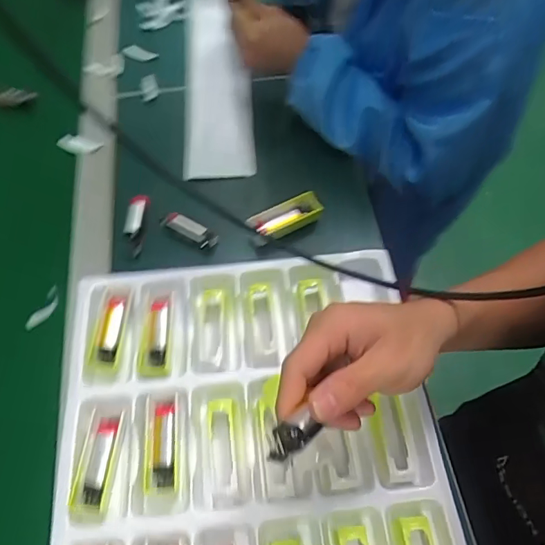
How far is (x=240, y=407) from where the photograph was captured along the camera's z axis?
16.33 inches

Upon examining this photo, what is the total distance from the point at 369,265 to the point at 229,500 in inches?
10.08

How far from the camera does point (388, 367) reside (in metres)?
0.275

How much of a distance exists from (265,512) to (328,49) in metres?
0.488

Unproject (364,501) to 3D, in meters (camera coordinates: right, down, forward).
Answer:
(0.074, 0.184, 0.373)

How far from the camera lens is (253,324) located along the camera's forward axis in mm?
468

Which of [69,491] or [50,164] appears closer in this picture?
[69,491]

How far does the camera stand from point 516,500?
0.344 meters

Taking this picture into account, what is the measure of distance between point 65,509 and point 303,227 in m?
0.345

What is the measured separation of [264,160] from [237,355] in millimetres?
257

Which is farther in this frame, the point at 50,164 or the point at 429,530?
the point at 50,164

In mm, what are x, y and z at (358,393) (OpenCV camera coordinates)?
(49, 69, 263)

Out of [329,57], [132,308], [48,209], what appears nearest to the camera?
[132,308]

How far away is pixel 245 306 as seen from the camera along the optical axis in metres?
0.466

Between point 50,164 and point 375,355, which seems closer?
point 375,355

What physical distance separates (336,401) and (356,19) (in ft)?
1.575

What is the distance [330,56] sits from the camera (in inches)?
21.15

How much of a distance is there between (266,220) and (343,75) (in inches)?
7.61

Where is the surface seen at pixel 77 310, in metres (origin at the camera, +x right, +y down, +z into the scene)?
(-0.189, 0.037, 0.454)

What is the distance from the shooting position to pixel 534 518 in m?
0.325

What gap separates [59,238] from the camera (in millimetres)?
744

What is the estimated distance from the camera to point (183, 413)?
412mm

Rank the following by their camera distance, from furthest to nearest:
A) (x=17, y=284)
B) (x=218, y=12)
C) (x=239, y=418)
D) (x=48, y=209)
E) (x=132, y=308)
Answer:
(x=17, y=284), (x=48, y=209), (x=218, y=12), (x=132, y=308), (x=239, y=418)
